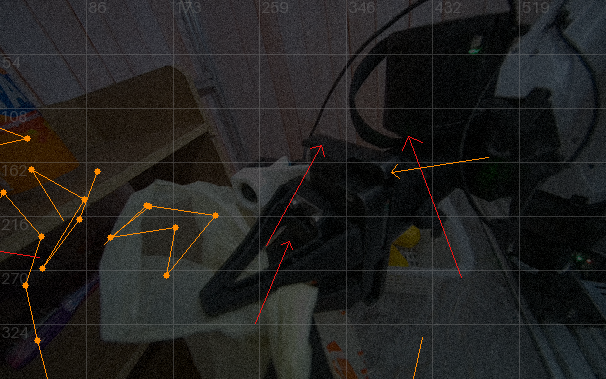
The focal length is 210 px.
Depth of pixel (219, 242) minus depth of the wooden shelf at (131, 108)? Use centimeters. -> -21.5 centimeters
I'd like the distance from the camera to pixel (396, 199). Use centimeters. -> 10.7 centimeters
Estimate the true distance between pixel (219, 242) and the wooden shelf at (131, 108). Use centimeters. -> 35.2 centimeters
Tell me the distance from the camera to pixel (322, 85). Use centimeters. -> 64.3 centimeters
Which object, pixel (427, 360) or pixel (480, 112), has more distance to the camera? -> pixel (427, 360)
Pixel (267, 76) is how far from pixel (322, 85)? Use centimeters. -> 17.6 centimeters
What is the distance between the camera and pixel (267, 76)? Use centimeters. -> 67.8 centimeters
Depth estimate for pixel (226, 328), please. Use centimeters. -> 10.1 centimeters
